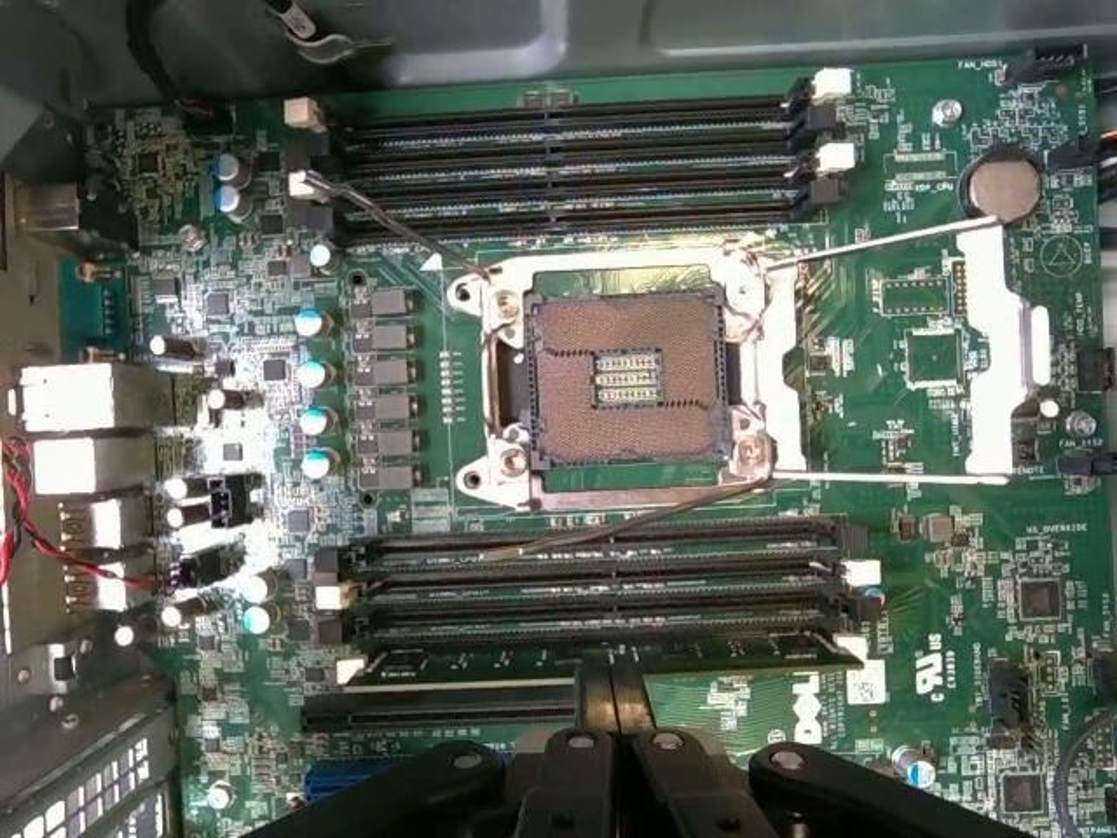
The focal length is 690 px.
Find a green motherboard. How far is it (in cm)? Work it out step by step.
Position in the image: (995, 585)
Endpoints: (261, 476), (1102, 442)
Span in pixels = sqrt((1102 - 261)**2 + (476 - 442)**2) = 842 px
Real span ~ 25.3 cm
Distance from the camera = focal length * real span / span in pixels = 690 * 25.3 / 842 = 20.7 cm
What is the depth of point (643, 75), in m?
0.204
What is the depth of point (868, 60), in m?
0.202
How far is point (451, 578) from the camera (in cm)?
20.5
